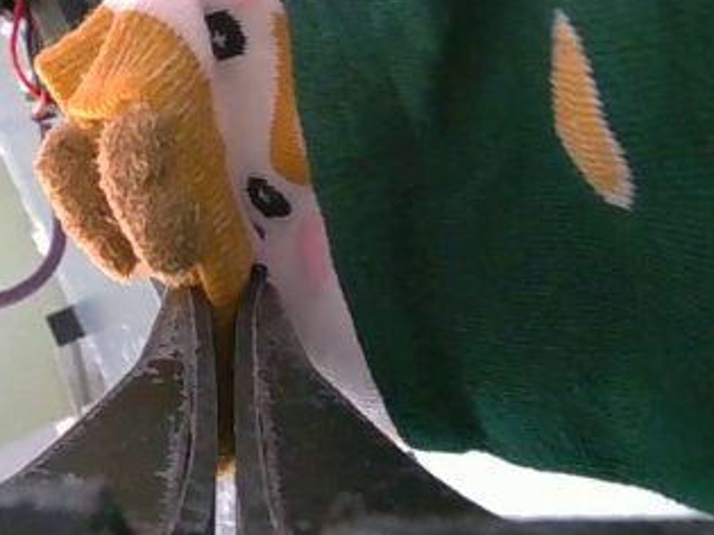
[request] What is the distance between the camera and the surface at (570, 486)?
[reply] 6.3 in
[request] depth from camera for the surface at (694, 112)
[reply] 3.2 in
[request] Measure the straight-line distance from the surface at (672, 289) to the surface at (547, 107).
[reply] 0.8 in
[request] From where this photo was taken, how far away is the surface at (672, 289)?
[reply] 3.6 in
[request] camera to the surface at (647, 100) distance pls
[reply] 3.3 in
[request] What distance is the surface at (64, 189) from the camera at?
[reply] 5.2 in
